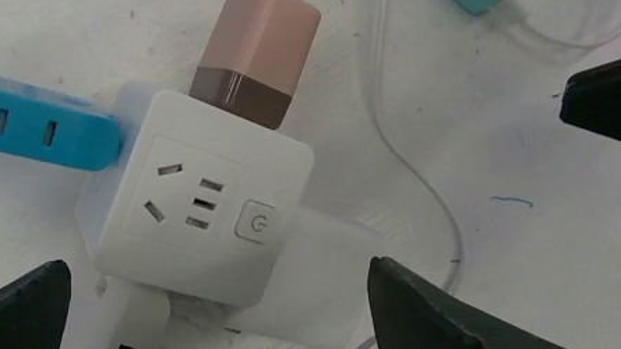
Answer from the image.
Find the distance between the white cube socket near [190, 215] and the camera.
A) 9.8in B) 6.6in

B

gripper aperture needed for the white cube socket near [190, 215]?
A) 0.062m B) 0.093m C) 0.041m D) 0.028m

A

